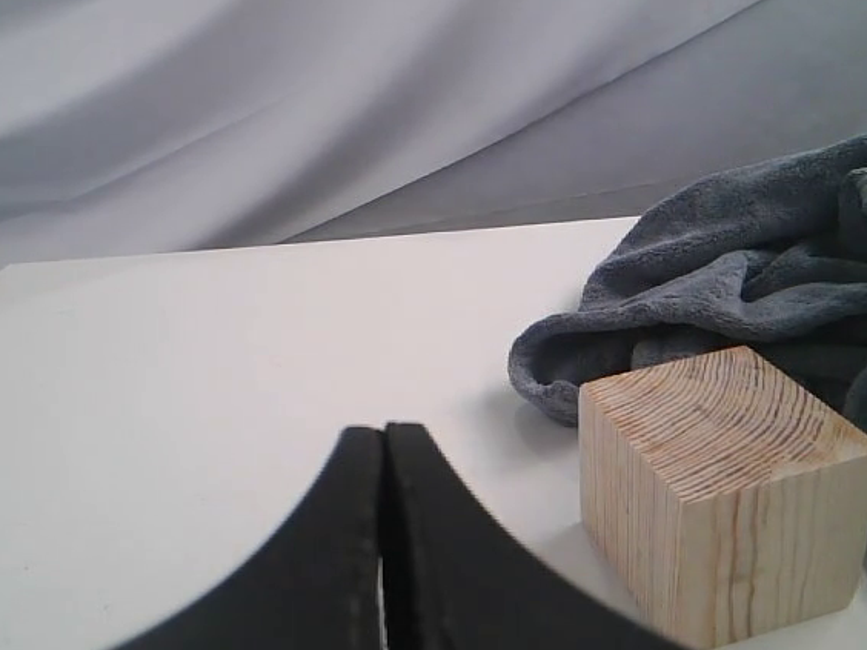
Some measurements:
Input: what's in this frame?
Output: A wrist camera view of a white table with a light wooden block and a crumpled dark grey cloth on the right, a white curtain-like sheet behind, and the dark gripper at the bottom.
Input: Before grasping the cube located at (718, 498), should you move the gripper right?
Output: Yes
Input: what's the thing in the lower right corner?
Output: a light wooden block
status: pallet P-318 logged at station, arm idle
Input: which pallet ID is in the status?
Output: The pallet ID is P-318.
Input: Tell me how far into the scene the cube located at (718, 498) sits, measured from the camera. Measure in centimeters. Just the number.
Output: 24.8
